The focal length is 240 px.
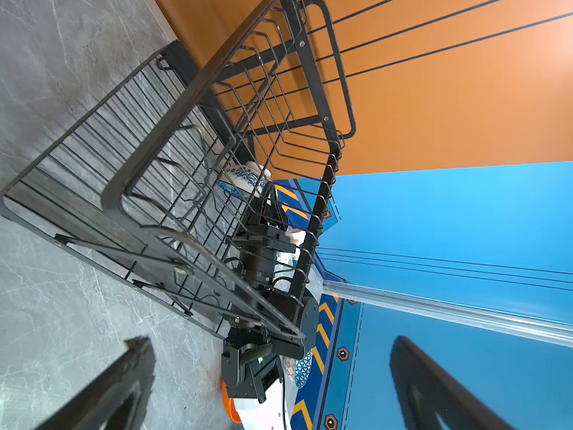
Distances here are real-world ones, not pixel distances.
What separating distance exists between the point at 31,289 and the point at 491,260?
0.86m

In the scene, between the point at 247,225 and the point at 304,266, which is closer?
the point at 304,266

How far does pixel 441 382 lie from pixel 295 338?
24.7 cm

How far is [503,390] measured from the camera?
2.345 ft

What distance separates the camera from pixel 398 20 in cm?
31.8

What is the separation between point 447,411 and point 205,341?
1.588 feet

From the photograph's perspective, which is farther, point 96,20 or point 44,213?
point 96,20

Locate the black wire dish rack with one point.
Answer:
(145,178)

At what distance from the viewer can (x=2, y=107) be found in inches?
9.16

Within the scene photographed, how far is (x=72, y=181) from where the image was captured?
0.933 ft

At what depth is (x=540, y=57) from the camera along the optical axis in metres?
0.31

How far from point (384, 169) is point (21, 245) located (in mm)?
561

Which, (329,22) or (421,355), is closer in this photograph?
(421,355)

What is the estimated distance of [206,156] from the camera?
44.9cm

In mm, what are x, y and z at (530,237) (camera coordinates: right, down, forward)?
(499, 43, 529)

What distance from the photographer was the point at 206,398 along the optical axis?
0.48 m

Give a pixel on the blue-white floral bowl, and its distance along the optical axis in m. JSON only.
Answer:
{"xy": [246, 178], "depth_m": 0.395}

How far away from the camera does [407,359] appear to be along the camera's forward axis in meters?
0.09

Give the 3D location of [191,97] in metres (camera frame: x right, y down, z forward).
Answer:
(-0.059, -0.067, 0.146)
